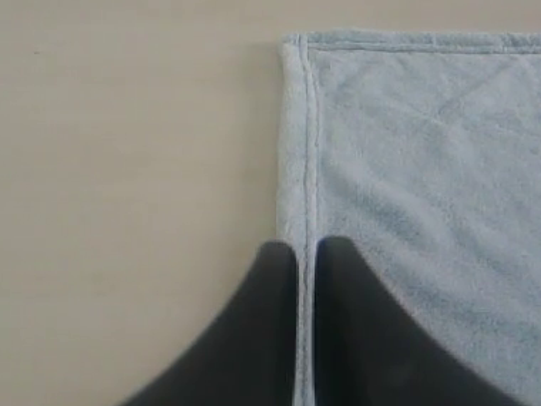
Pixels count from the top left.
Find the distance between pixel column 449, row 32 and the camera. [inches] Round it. 22 inches
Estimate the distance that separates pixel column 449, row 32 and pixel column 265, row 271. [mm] 489 millimeters
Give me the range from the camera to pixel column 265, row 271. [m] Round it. 0.10 meters
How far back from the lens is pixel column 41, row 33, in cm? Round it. 57 centimeters
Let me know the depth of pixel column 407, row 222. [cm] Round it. 38 centimeters
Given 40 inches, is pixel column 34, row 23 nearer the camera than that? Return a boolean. true
